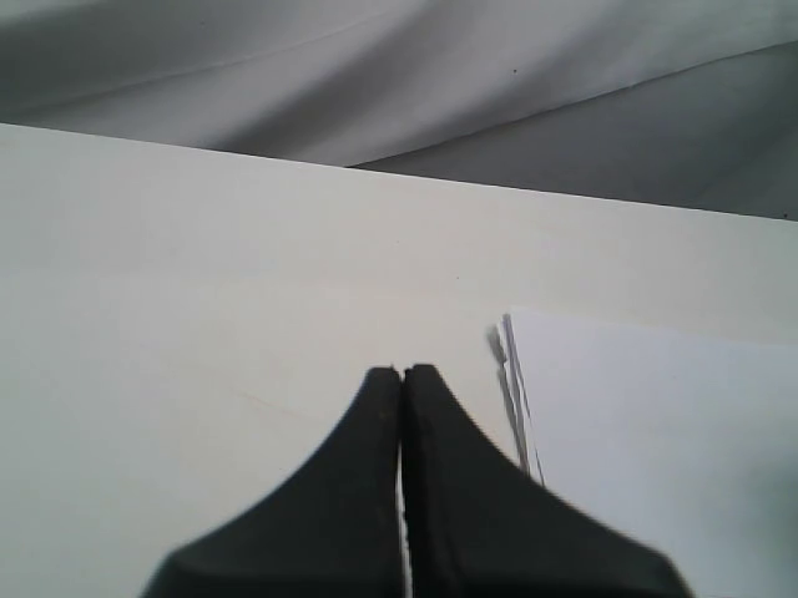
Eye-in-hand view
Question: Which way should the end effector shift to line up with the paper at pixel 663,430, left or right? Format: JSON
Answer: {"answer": "right"}

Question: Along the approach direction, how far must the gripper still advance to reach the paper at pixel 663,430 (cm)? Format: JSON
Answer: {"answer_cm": 22.5}

